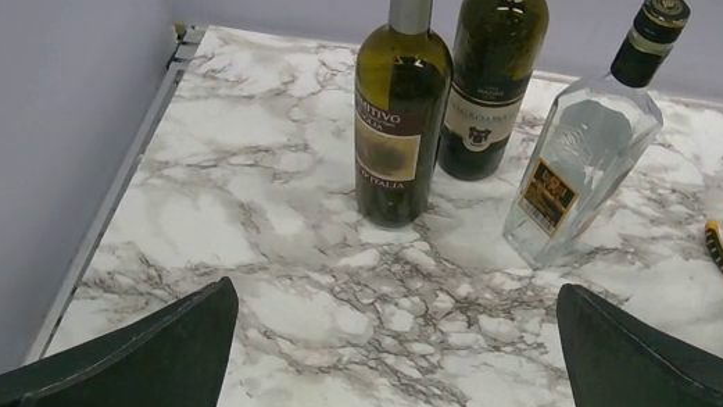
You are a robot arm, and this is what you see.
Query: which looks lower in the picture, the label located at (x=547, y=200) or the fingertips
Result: the fingertips
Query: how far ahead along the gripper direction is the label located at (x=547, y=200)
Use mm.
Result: 231
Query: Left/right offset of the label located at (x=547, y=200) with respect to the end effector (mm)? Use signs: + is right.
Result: 114
